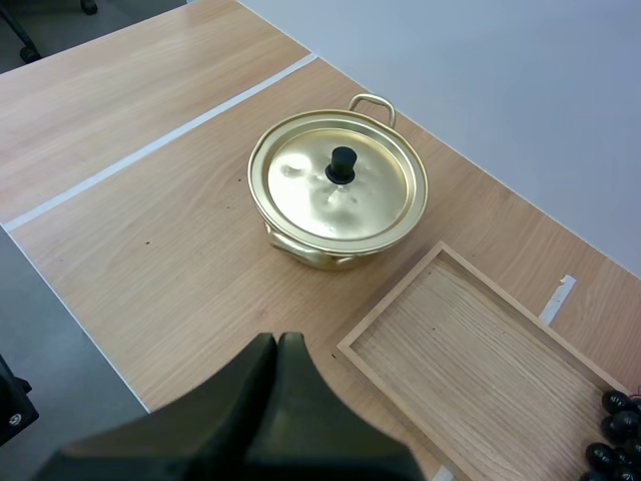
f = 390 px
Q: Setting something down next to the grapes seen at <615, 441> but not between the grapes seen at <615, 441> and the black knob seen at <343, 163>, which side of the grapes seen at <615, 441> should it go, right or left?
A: Right.
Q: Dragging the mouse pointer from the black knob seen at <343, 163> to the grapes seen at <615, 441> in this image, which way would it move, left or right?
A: Right.
